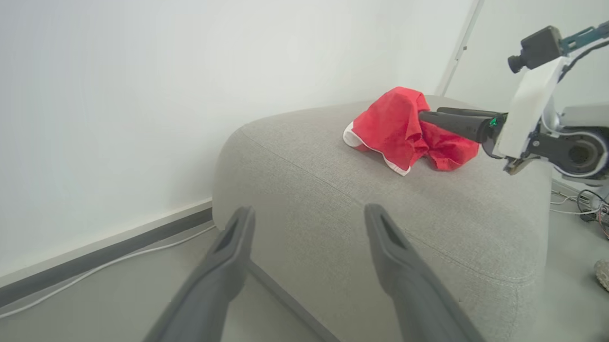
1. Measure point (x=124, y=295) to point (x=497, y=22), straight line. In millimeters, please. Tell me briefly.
Somewhere around 1988 mm.
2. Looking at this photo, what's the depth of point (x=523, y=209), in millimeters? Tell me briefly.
Approximately 388 mm.
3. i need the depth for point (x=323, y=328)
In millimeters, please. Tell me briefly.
Close to 433 mm.
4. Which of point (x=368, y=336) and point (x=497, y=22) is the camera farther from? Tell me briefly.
Point (x=497, y=22), it's more distant.
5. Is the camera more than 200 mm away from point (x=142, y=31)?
Yes.
